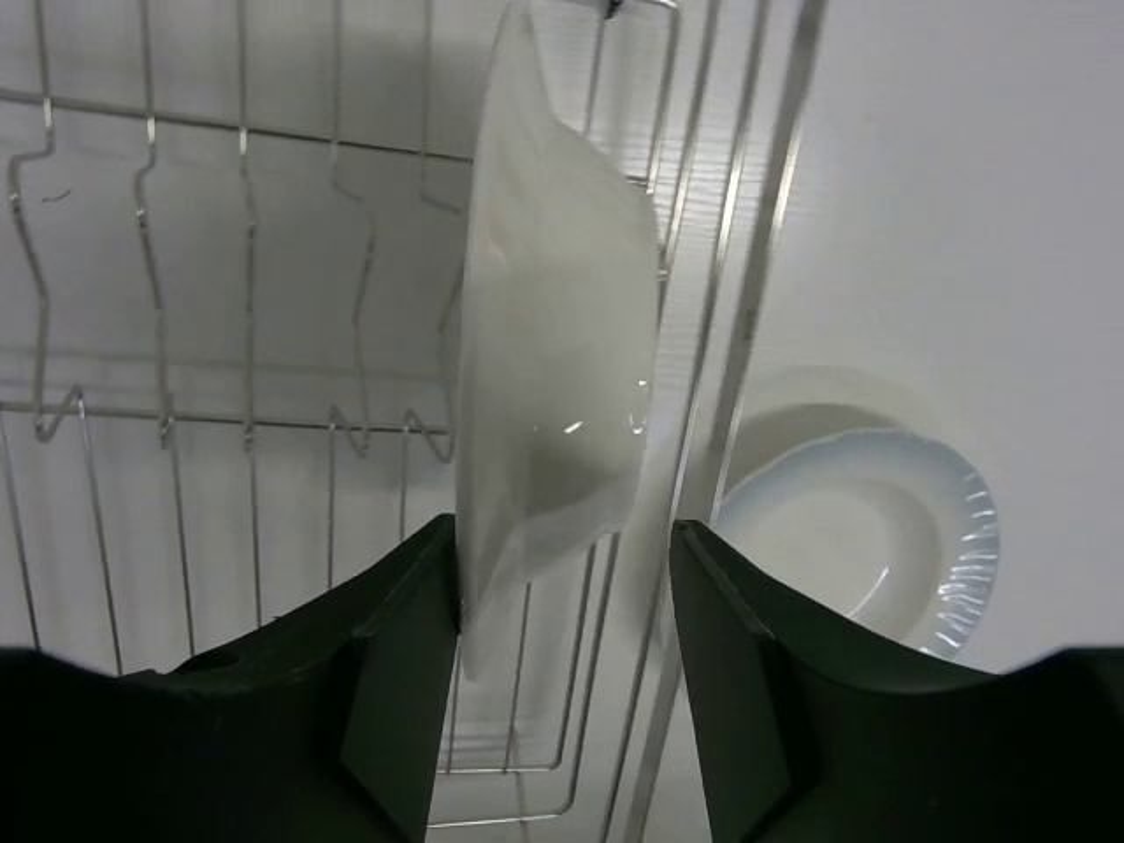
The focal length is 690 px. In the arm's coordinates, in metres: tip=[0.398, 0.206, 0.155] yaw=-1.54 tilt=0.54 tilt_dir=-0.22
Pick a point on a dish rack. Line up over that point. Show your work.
Dish rack: pixel (383, 420)
Spot straight below the gripper: (561, 530)
Error right in the picture ≈ -0.057 m
Error up in the picture ≈ -0.027 m, ignoring height (the point only appears above the landing spot because of the viewpoint)
Picture right, in the arm's axes = (cos(yaw), sin(yaw)) = (cos(-1.54), sin(-1.54)) = (0.031, -1.000)
Picture up, in the arm's axes = (-sin(yaw), cos(yaw)) = (1.000, 0.031)
Move = error right · picture right + error up · picture up = -0.057 · (0.031, -1.000) + (-0.027) · (1.000, 0.031) = (-0.029, 0.056) m
Target = tip + move = (0.398, 0.206) + (-0.029, 0.056) = (0.369, 0.262) m
Length of the move = √((-0.029)² + 0.056²) = 0.063 m
Lined up already (within 0.02 m)? 0.063 ≥ 0.02, so no
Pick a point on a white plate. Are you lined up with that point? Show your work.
White plate: pixel (875, 522)
Spot straight below the gripper: (561, 530)
Error right in the picture ≈ 0.195 m
Error up in the picture ≈ -0.102 m
Picture right, in the arm's axes = (cos(yaw), sin(yaw)) = (cos(-1.54), sin(-1.54)) = (0.031, -1.000)
Picture up, in the arm's axes = (-sin(yaw), cos(yaw)) = (1.000, 0.031)
Move = error right · picture right + error up · picture up = 0.195 · (0.031, -1.000) + (-0.102) · (1.000, 0.031) = (-0.096, -0.198) m
Target = tip + move = (0.398, 0.206) + (-0.096, -0.198) = (0.302, 0.008) m
Length of the move = √((-0.096)² + (-0.198)²) = 0.220 m
Lined up (within 0.02 m)? 0.220 ≥ 0.02, so no
